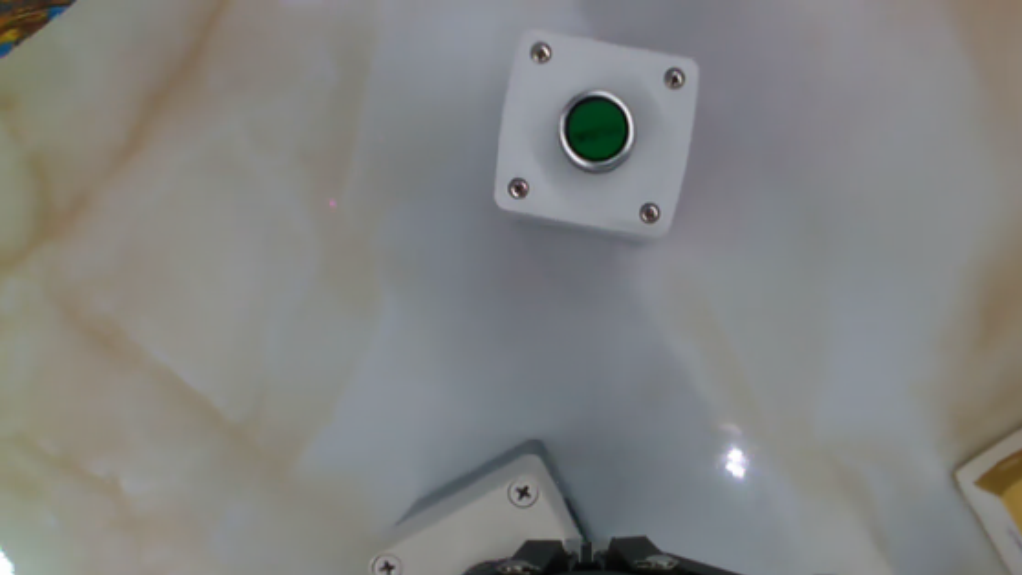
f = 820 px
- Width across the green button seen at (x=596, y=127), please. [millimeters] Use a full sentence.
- The width across the green button seen at (x=596, y=127) works out to 26 mm.
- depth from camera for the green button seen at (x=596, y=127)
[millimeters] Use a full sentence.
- From where the picture was taken, the green button seen at (x=596, y=127) is about 313 mm away.
